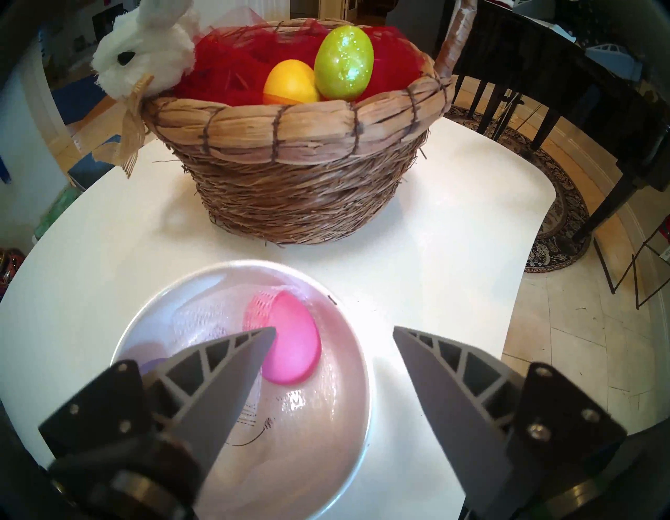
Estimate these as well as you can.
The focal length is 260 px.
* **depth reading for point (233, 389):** 3.3 inches
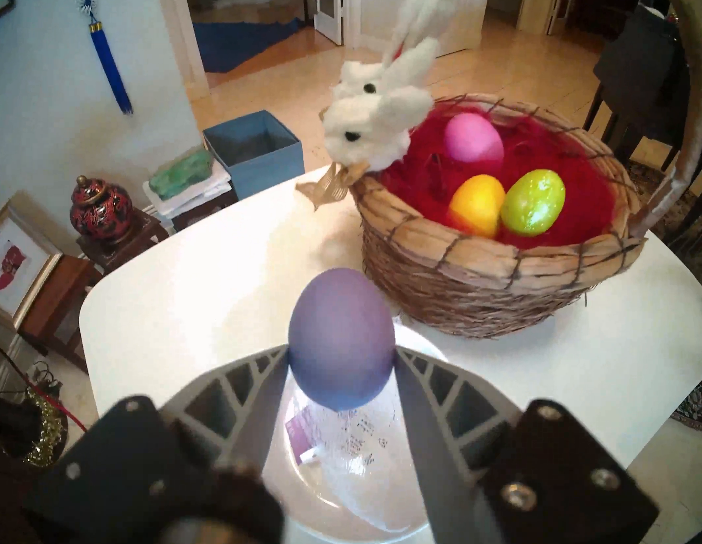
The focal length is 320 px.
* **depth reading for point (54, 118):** 33.2 inches
